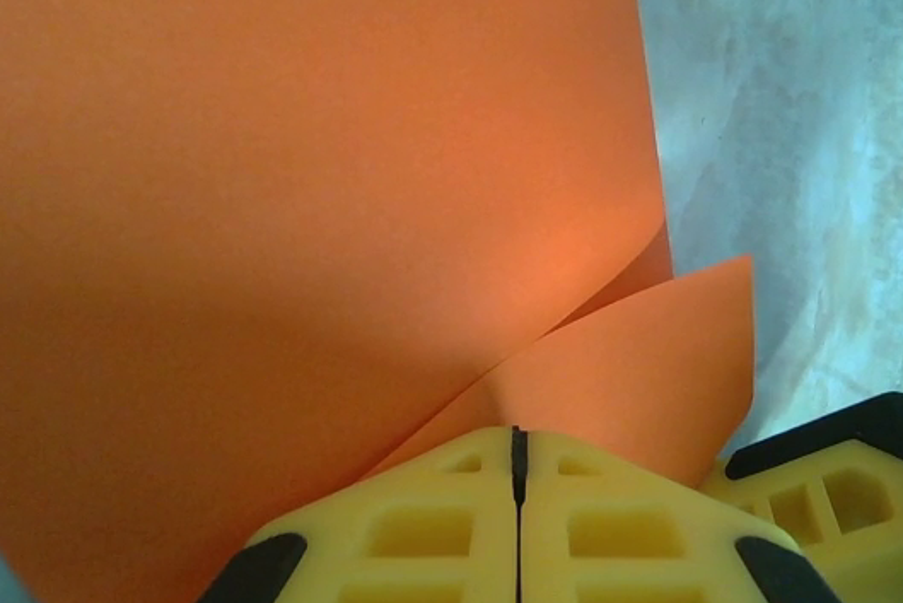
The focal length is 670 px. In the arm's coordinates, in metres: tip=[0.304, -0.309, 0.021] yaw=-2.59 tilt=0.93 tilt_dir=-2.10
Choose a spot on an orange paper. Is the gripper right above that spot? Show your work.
Orange paper: pixel (318, 142)
Where the gripper would land: (483, 452)
Error right in the picture ≈ -0.027 m
Error up in the picture ≈ 0.044 m
Picture right, in the arm's axes = (cos(yaw), sin(yaw)) = (cos(-2.59), sin(-2.59)) = (-0.852, -0.524)
Picture up, in the arm's axes = (-sin(yaw), cos(yaw)) = (0.524, -0.852)
Move = error right · picture right + error up · picture up = -0.027 · (-0.852, -0.524) + 0.044 · (0.524, -0.852) = (0.046, -0.023) m
Goal = tip + move = (0.304, -0.309) + (0.046, -0.023) = (0.350, -0.332) m
Distance to move = √(0.046² + (-0.023)²) = 0.051 m
Lined up (within 0.02 m)? 0.051 ≥ 0.02, so no
